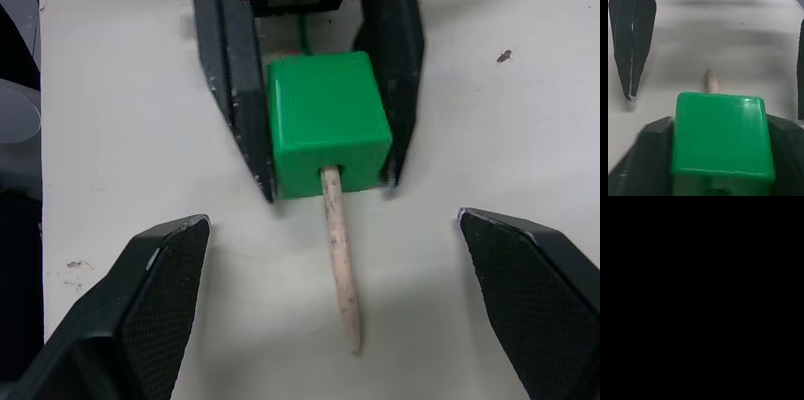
> Tell me the distance from the viewpoint to the dark green block near (721,141).
a: 4.6 cm b: 7.7 cm
b: 7.7 cm
> How far away from the viewer does the spot at (697,34) sit?
a: 15.6 cm b: 9.1 cm
a: 15.6 cm
> Work out how far the spot at (725,58) is from the camera's viewpoint.
a: 14.3 cm b: 41.8 cm c: 24.4 cm d: 71.4 cm
a: 14.3 cm
> If I'm looking through this camera, how far away is the spot at (726,39)?
a: 15.5 cm b: 27.5 cm c: 8.7 cm d: 4.9 cm
a: 15.5 cm
> How far is the spot at (614,131) from me, looking through this camera?
a: 4.8 cm b: 10.5 cm
b: 10.5 cm
> The spot at (643,3) and the spot at (694,144): which is further from the camera?
a: the spot at (694,144) b: the spot at (643,3)
b: the spot at (643,3)
